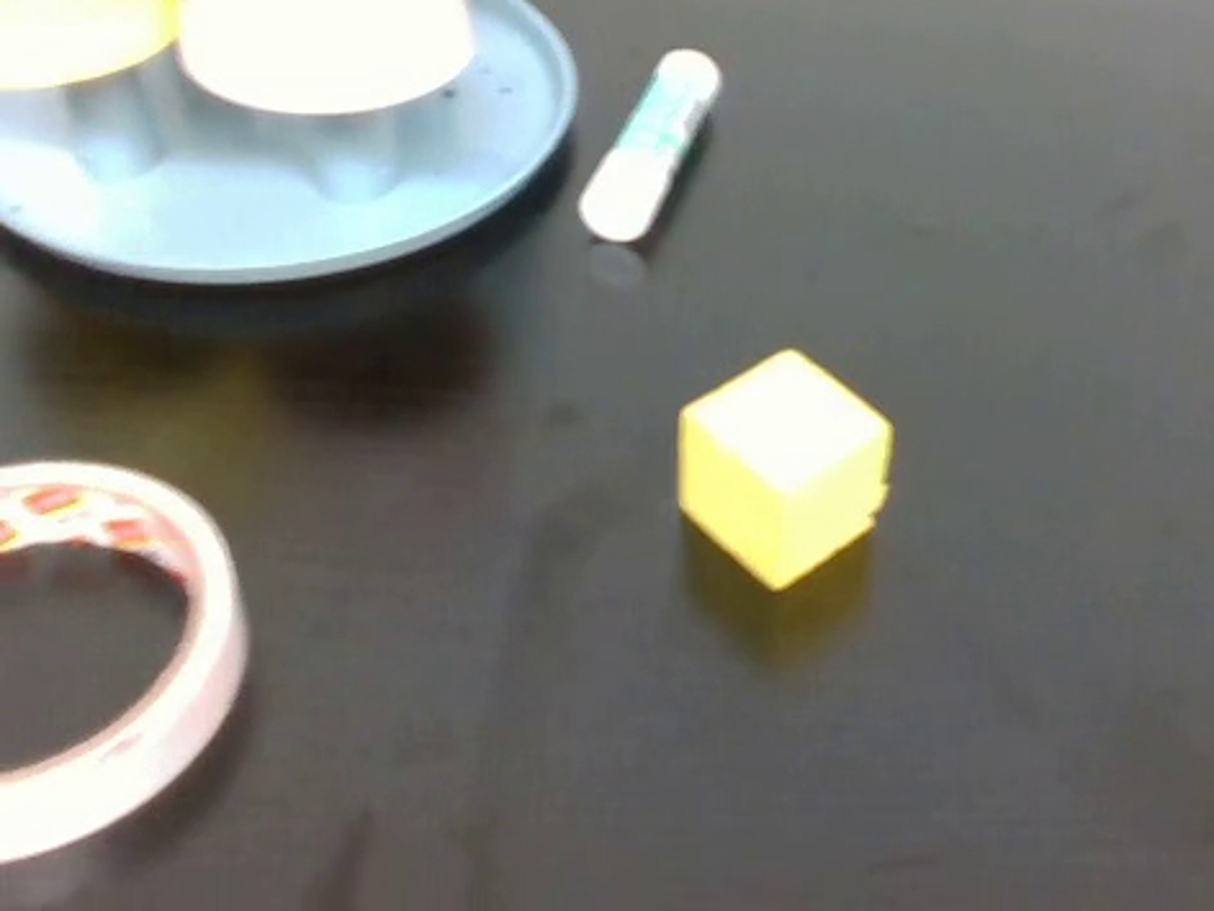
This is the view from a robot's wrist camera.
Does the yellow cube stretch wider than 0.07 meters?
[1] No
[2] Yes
[1] No
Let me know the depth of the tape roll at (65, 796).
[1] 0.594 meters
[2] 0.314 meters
[2] 0.314 meters
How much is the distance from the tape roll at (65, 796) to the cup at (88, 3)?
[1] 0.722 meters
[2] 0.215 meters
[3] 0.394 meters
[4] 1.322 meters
[2] 0.215 meters
